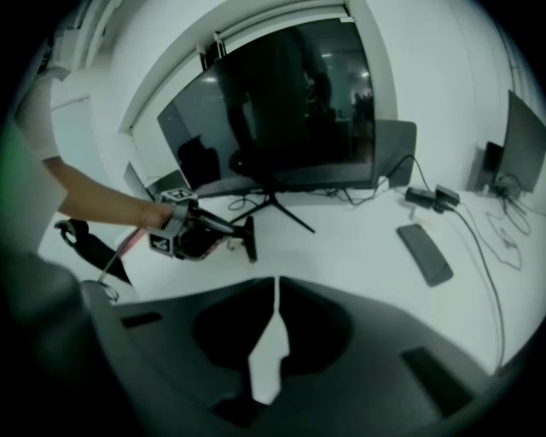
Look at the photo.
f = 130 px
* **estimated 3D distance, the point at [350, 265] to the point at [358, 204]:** 9 inches.
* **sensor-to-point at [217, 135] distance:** 11 inches.
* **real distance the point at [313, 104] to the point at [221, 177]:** 13 inches.
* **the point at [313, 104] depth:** 8 inches.
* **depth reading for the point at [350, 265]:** 9 inches.
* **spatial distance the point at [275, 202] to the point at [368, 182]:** 12 inches.
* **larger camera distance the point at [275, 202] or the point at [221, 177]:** The point at [275, 202].
